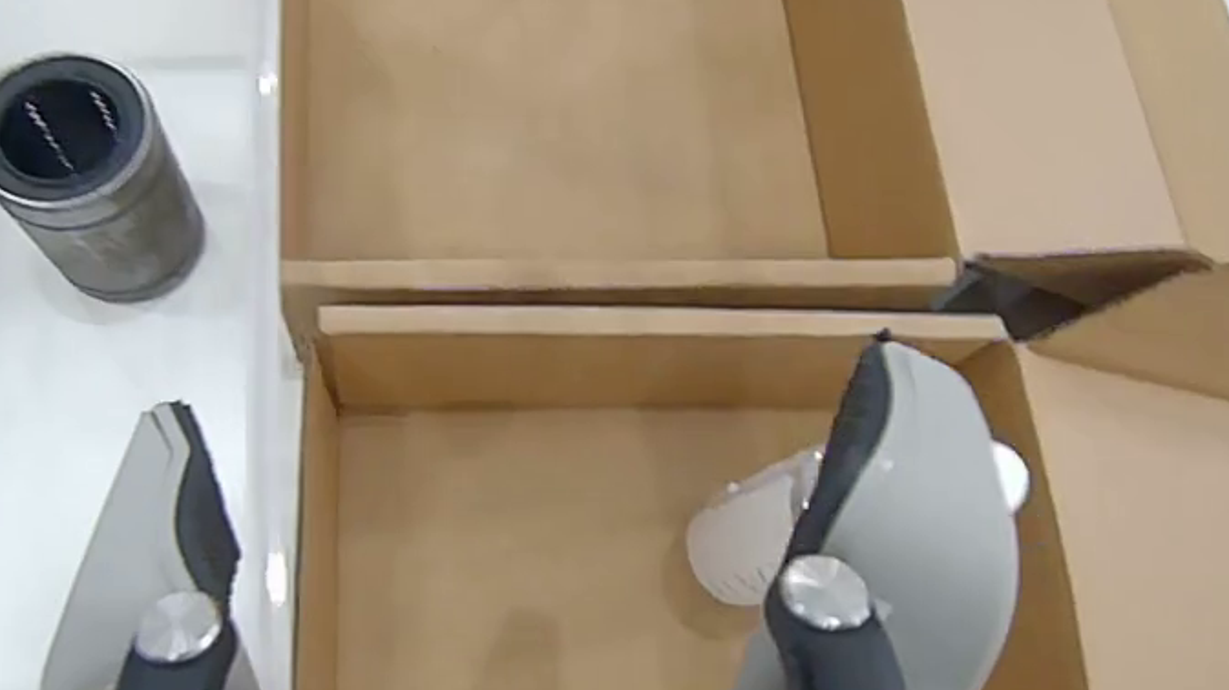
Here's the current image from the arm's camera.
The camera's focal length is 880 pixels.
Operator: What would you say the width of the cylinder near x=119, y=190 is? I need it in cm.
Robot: 4.6 cm.
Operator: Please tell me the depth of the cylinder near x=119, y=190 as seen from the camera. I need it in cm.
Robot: 24.3 cm.
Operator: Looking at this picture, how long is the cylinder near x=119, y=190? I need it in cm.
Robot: 8.0 cm.
